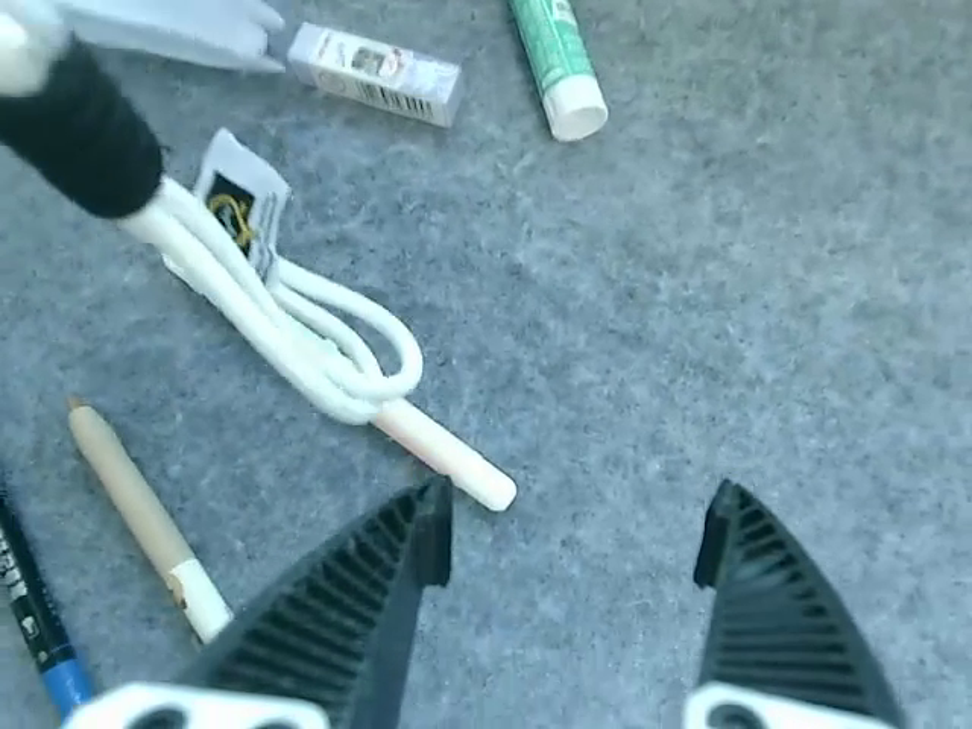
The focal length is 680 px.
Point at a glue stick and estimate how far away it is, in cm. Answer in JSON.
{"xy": [553, 59], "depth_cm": 23.0}
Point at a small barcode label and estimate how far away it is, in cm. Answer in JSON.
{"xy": [372, 73], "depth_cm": 23.4}
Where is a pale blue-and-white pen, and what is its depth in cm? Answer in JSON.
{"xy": [450, 457], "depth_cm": 20.8}
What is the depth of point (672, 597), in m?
0.21
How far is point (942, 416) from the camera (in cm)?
21.6
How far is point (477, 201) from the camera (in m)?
0.24
